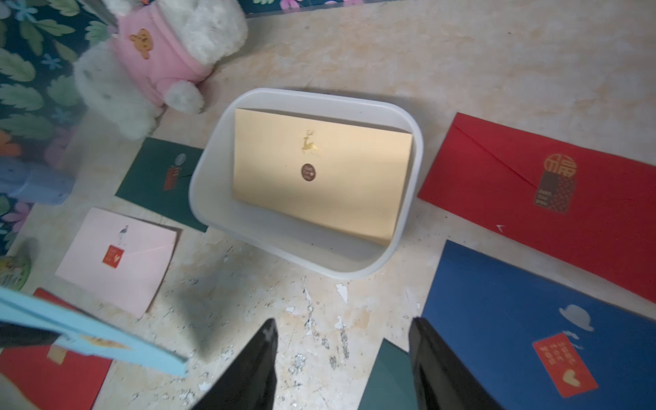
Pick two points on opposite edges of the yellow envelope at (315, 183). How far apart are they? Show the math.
Actual size ≈ 11.3 cm
Opposite edges: (310, 221), (324, 121)
Size in the image = √((324 - 310)² + (221 - 121)²) = 101 px
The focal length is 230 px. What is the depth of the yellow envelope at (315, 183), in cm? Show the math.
Distance = focal length · actual size / size in the image = 230 · 11.3 / 101 = 25.7 cm
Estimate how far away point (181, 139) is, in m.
0.400
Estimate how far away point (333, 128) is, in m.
0.256
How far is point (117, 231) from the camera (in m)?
0.374
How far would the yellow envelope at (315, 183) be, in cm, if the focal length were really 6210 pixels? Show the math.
Distance = focal length · actual size / size in the image = 6210 · 11.3 / 101 = 694.8 cm
